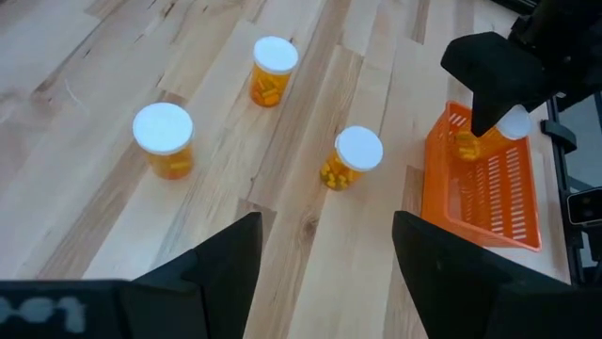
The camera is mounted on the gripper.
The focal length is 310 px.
In this shot, the vertical image direction of the white cap near <358, 145> with respect to the orange basket near <480, 202> is up.
If the white cap near <358, 145> were picked up and set down at the orange basket near <480, 202>, it would have traveled across the image to the right.
In this photo, the way the white cap near <358, 145> must go, left or right, to reach the pill bottle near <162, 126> is left.
versus the orange basket near <480, 202>, the pill bottle in camera depth: closer
The way the pill bottle must go, vertically in the frame, to land at the orange basket near <480, 202> is down.
